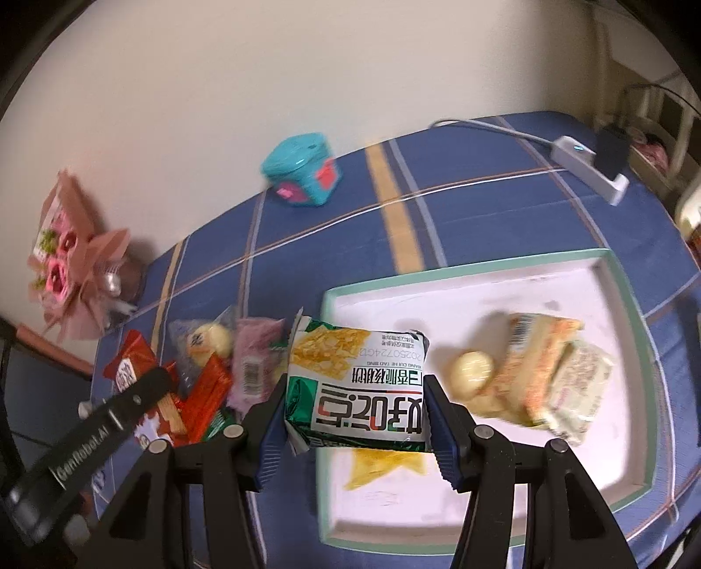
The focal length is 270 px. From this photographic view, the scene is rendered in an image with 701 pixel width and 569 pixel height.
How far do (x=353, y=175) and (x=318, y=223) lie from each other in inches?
3.84

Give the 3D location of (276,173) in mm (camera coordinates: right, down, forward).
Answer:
(-102, -175, 309)

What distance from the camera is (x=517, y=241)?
0.237 meters

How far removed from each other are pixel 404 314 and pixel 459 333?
55 millimetres

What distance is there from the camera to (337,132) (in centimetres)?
36.7

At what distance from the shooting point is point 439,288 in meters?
0.243

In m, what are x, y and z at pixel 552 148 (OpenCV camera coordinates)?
(0.295, -0.239, 0.267)

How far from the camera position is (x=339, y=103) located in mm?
322

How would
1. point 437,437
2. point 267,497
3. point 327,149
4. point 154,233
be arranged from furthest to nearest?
point 154,233, point 327,149, point 267,497, point 437,437

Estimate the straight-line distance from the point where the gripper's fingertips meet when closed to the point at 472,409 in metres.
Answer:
0.104

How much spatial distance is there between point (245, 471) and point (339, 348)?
0.196 ft

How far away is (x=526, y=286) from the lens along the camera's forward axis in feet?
0.712

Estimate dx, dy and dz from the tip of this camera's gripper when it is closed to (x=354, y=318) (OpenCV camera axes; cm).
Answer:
(-0.2, -2.6, 13.4)

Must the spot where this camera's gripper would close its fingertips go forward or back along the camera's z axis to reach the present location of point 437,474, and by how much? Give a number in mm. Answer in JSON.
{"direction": "forward", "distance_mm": 51}

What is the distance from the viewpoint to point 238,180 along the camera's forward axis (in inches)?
16.20

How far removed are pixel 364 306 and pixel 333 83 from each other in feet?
1.084

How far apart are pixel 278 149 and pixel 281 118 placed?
7.3cm

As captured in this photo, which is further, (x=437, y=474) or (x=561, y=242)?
(x=561, y=242)

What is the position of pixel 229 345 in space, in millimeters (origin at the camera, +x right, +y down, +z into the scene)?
(-146, 44, 290)

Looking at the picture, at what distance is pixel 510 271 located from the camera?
21.6 centimetres

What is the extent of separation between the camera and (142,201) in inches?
15.17

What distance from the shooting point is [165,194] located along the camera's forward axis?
15.42 inches

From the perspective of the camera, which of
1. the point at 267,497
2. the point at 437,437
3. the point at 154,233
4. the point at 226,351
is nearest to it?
the point at 437,437

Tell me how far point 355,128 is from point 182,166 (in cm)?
31.0

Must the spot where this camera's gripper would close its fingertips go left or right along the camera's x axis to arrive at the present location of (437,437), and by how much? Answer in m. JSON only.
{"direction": "right", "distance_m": 0.028}

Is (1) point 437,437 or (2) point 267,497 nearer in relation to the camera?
(1) point 437,437
